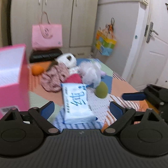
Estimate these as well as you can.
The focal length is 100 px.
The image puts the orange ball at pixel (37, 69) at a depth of 13.4 inches.
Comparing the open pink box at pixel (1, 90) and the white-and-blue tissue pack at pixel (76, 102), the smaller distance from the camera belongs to the open pink box.
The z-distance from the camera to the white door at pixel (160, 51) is 36.1 inches.
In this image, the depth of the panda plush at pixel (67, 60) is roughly 14.0 inches.
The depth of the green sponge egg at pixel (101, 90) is 11.7 inches.
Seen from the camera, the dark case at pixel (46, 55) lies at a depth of 34.4 inches.
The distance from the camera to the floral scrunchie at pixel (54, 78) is 11.6 inches.
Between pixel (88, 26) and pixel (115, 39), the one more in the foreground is pixel (115, 39).
